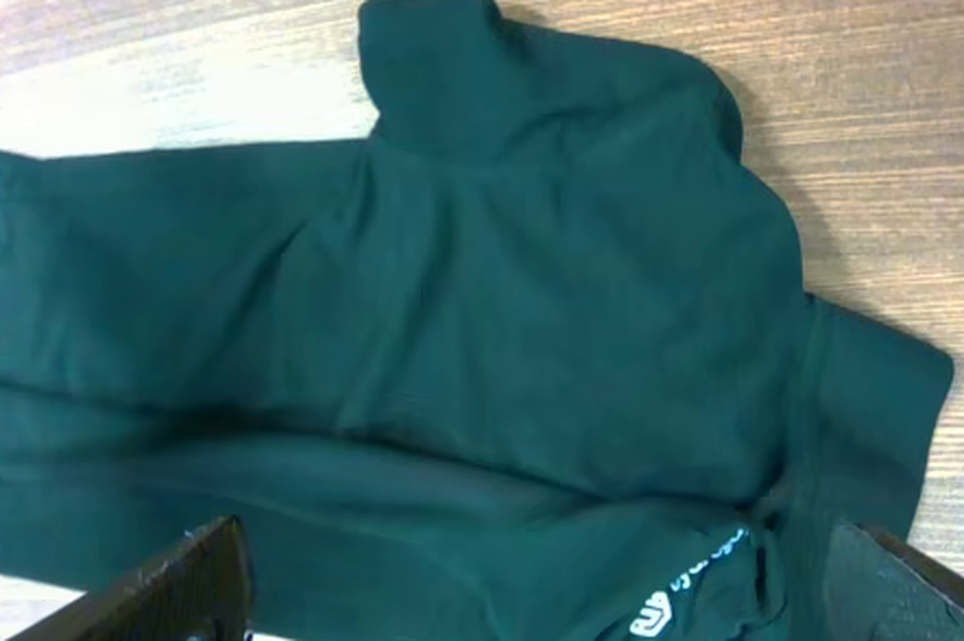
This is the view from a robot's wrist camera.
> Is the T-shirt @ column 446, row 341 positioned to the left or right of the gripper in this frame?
Left
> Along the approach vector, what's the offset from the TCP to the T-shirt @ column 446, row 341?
0.259 m
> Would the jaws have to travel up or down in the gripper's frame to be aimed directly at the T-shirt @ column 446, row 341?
Down
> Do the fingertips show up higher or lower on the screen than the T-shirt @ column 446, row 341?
Lower
